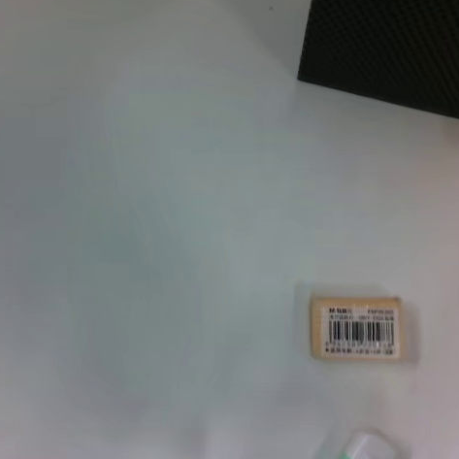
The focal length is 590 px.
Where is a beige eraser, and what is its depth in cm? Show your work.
Pixel: (353, 328)
Endpoints: (311, 328), (402, 328)
Span in pixels = 402 - 311 = 91 px
True span ~ 3.1 cm
Depth = focal length * true span / span in pixels = 590 * 3.1 / 91 = 20.1 cm
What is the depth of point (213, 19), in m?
0.243
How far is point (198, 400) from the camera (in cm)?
22.2
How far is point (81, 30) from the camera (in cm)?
24.8
